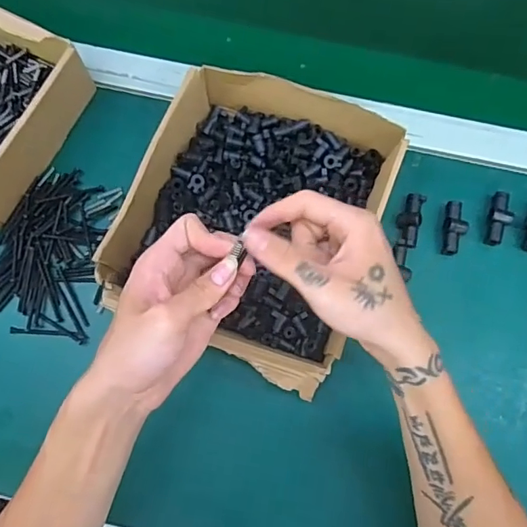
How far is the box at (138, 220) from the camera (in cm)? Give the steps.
Edge pixels: (327, 93), (211, 346)
True span ≈ 24.9 cm
Span in the image = sqrt((327 - 211)^2 + (346 - 93)^2) = 278 px
Focal length ≈ 500 px
Depth = focal length * true span / span in the image = 500 * 24.9 / 278 = 44.8 cm
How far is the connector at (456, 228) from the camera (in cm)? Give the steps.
Edge pixels: (459, 201), (451, 255)
True span ≈ 5.1 cm
Span in the image = sqrt((459 - 451)^2 + (255 - 201)^2) = 55 px
Depth = focal length * true span / span in the image = 500 * 5.1 / 55 = 46.4 cm
